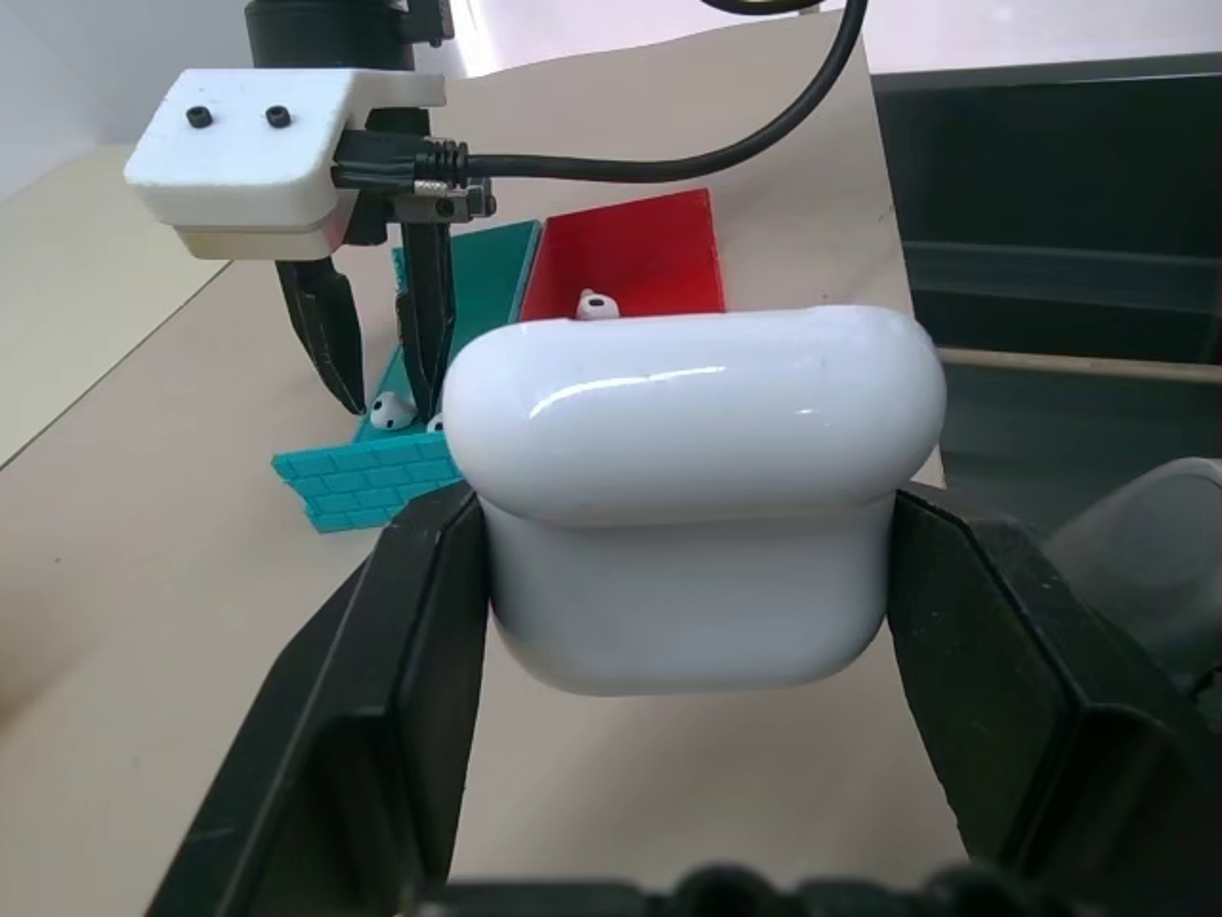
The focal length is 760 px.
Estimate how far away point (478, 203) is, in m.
0.19
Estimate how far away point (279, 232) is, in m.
0.17
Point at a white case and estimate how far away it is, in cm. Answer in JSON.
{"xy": [697, 497], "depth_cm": 7.6}
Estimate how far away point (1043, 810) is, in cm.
6.3
